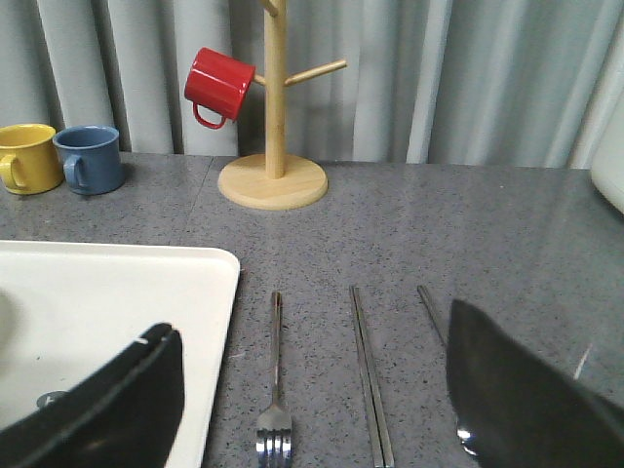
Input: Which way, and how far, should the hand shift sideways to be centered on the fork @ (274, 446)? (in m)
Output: 0.027 meters to the left
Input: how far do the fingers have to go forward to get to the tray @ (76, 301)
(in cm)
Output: About 28.9 centimeters
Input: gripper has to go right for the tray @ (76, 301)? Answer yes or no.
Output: No
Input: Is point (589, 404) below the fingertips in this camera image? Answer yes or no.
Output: Yes
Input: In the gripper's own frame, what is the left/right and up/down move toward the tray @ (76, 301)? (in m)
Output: 0.217 meters to the left, 0.151 meters down
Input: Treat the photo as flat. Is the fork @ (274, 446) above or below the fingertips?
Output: Below
